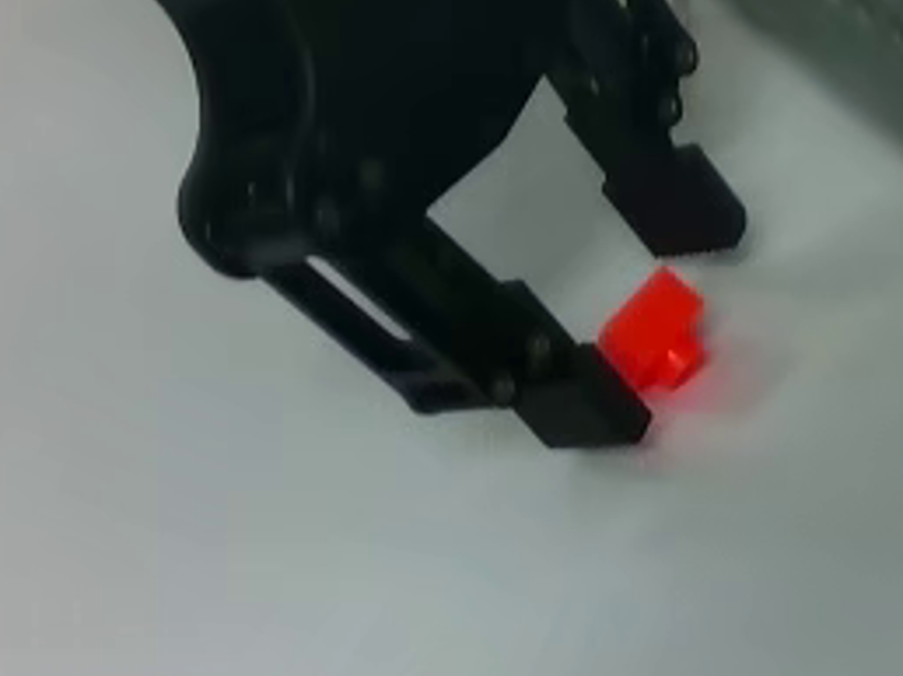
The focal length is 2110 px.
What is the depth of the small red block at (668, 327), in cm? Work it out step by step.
Real size ≈ 1.7 cm
Opposite edges: (623, 374), (697, 299)
Size in the image = √((697 − 623)² + (374 − 299)²) = 105 px
Distance from the camera = focal length × real size / size in the image = 2110 × 1.7 / 105 = 34.2 cm
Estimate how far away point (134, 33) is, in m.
0.461
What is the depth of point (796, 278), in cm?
36.0
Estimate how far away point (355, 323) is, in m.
0.307
